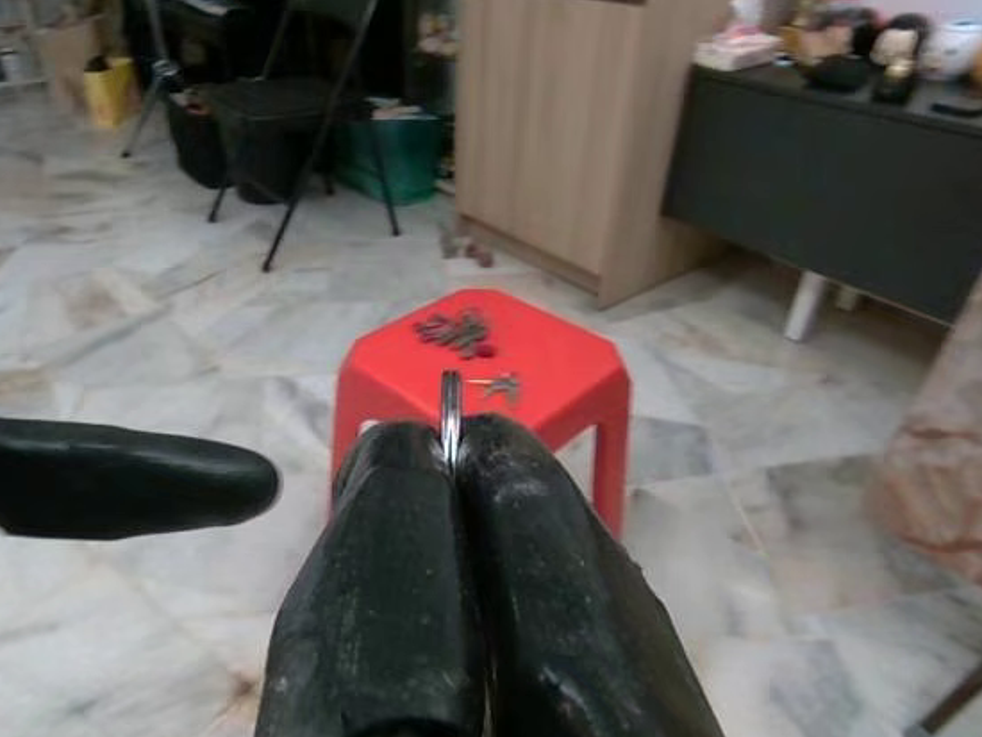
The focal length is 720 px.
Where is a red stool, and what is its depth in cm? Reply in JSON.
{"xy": [572, 373], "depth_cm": 82.3}
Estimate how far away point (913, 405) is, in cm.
82.7
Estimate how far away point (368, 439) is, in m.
0.08
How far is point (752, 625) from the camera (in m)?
1.06
